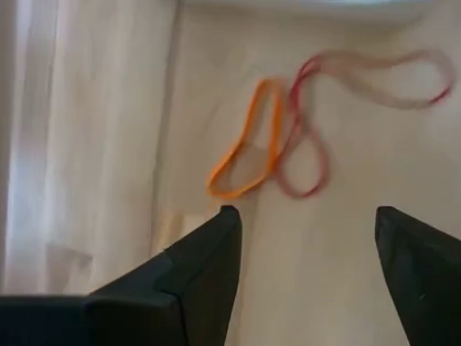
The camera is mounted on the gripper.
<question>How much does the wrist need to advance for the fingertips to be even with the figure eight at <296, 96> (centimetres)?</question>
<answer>10.8 centimeters</answer>
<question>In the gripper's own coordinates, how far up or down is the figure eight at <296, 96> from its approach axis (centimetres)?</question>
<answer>up by 1.9 centimeters</answer>
